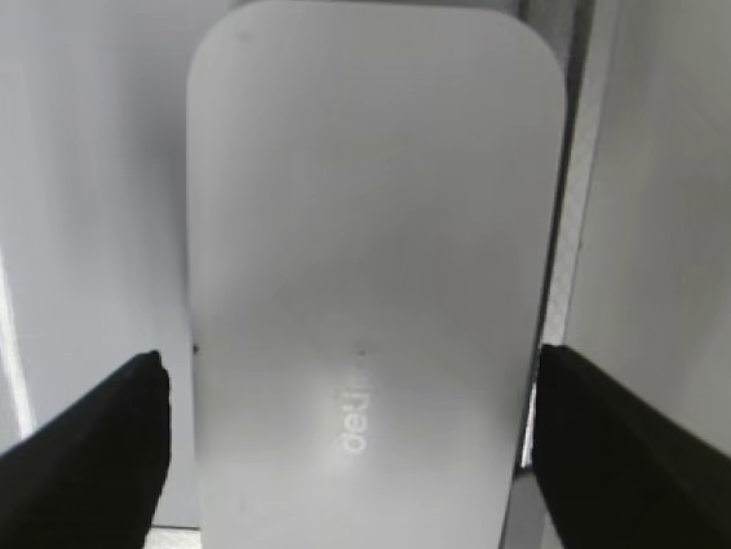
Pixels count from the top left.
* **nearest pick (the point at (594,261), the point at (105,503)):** the point at (105,503)
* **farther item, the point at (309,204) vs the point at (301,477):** the point at (301,477)
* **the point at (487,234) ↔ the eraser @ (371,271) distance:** 2.1 centimetres
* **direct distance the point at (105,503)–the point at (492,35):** 9.1 centimetres
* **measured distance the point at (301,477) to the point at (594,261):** 8.3 centimetres
